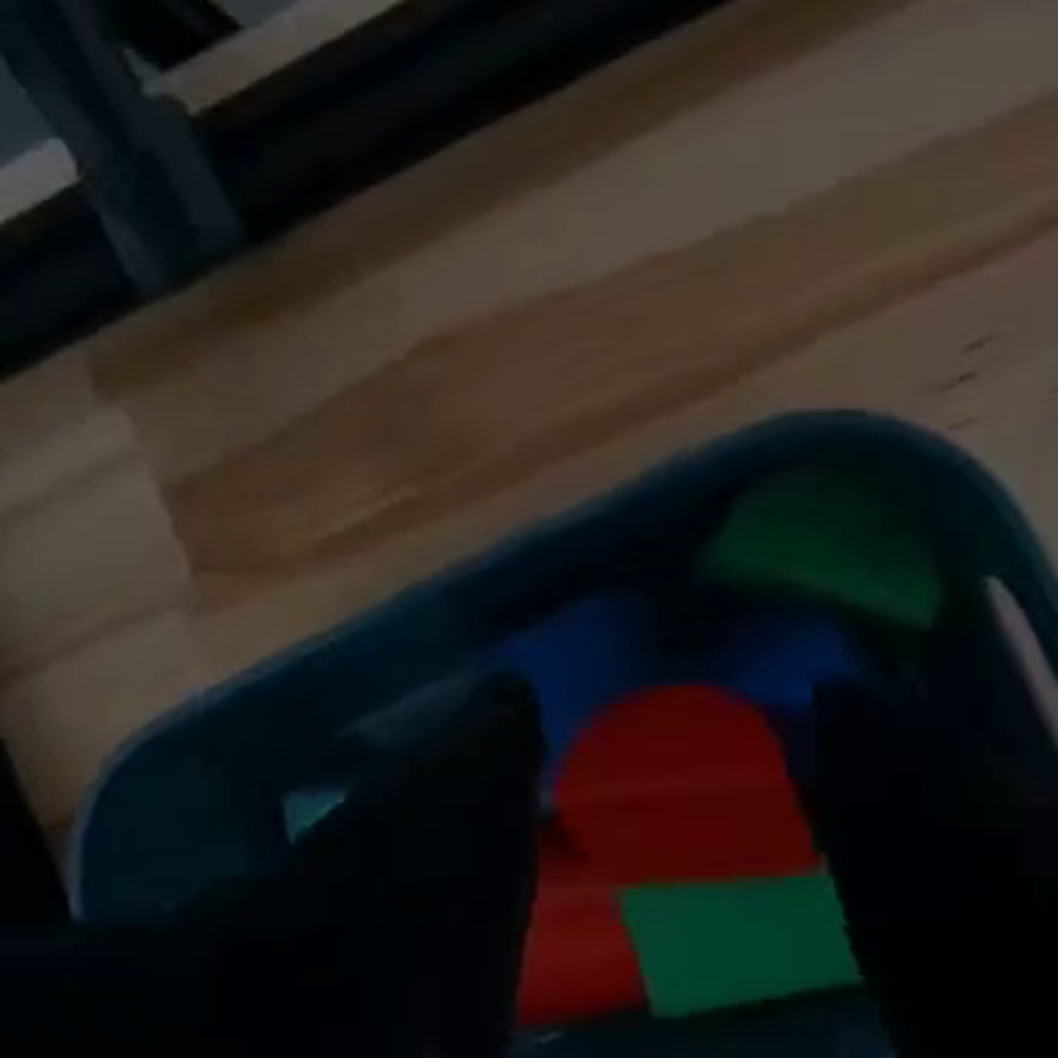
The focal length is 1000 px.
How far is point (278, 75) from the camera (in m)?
0.185
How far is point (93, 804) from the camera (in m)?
0.154
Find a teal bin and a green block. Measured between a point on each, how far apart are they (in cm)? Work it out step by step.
Teal bin: at (182, 831), depth ~ 17.5 cm
Green block: at (736, 942), depth ~ 17.3 cm
Gap across the image ~ 9.9 cm
Depth gap = 17.5 - 17.3 = 0.2 cm
Distance = sqrt(gap across the image**2 + depth gap**2) = sqrt(9.9**2 + 0.2**2) = 9.9 cm
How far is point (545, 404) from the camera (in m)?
0.200
